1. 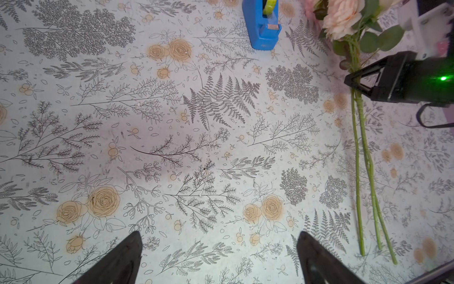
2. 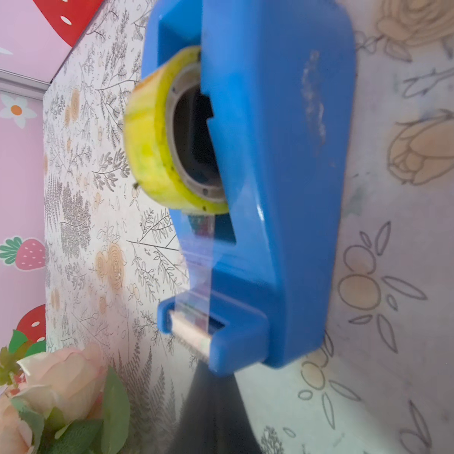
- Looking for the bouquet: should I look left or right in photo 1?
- right
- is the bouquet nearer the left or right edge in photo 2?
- left
